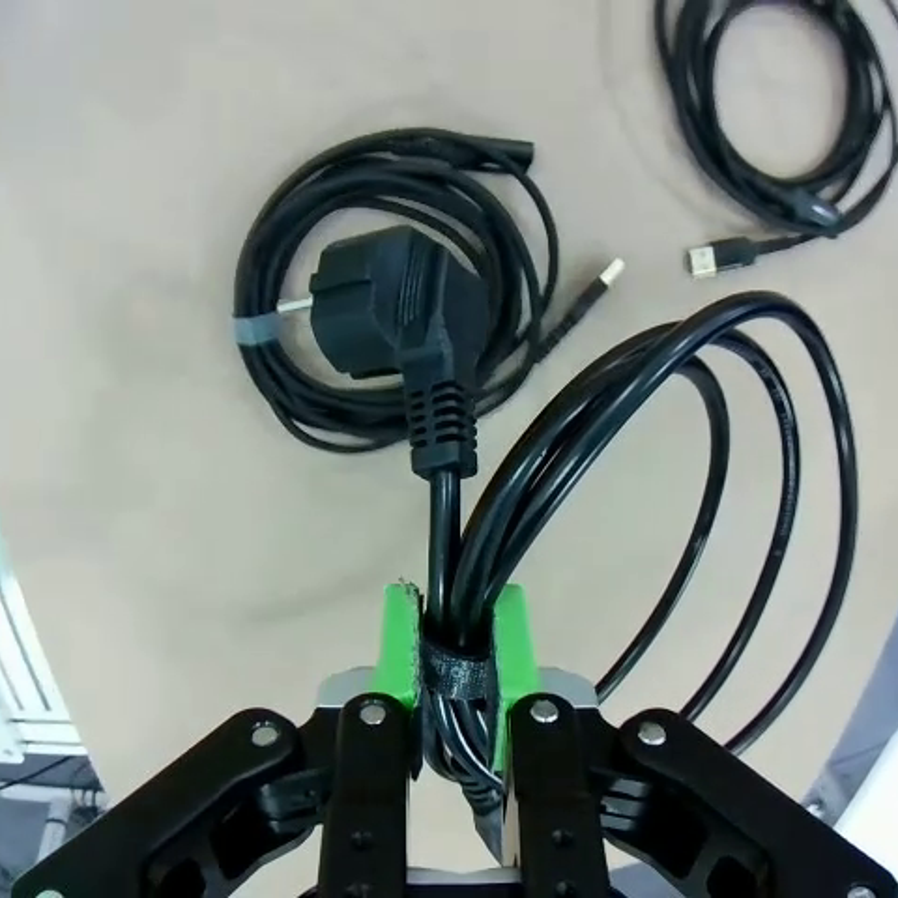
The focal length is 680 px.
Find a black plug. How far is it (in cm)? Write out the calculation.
Pixel: (401, 309)
Endpoints: (324, 352), (481, 352)
Apparent span = 481 - 324 = 157 px
Actual span ≈ 3.7 cm
Depth = focal length · actual span / apparent span = 680 · 3.7 / 157 = 16.0 cm
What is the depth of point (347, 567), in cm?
33.4
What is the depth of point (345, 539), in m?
0.326
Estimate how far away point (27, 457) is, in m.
0.280
